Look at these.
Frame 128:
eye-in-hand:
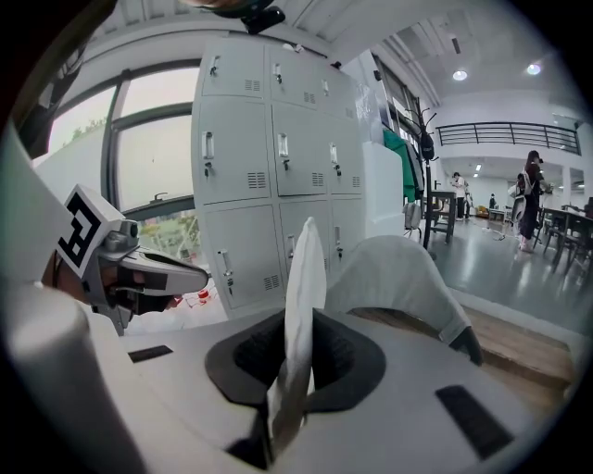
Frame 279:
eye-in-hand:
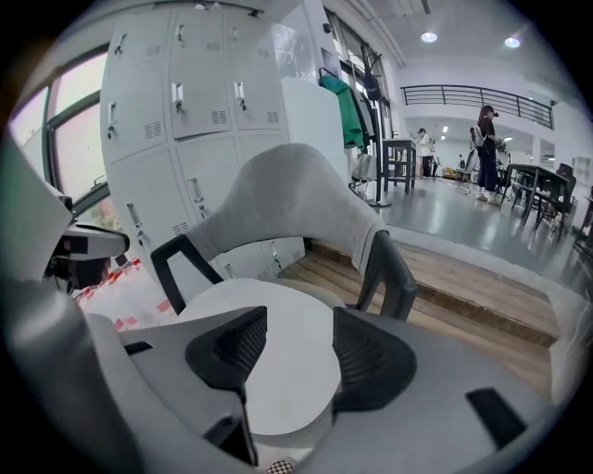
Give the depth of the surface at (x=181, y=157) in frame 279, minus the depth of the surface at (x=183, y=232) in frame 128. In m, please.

-0.580 m

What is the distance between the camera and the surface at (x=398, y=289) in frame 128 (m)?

0.429 m

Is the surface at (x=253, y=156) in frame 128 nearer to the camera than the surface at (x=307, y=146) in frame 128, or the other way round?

The surface at (x=253, y=156) in frame 128

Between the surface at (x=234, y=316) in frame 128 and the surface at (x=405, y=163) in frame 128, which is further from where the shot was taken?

The surface at (x=405, y=163) in frame 128

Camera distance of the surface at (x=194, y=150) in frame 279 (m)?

0.456 m

